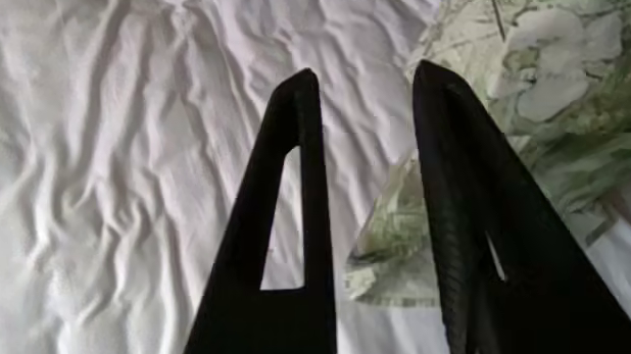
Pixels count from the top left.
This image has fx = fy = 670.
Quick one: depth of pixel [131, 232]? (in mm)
666

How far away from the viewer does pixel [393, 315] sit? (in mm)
680

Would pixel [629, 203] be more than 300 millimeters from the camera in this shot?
yes

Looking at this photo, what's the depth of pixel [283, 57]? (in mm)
773

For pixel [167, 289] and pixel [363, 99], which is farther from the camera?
pixel [363, 99]

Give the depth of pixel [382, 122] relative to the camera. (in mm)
762

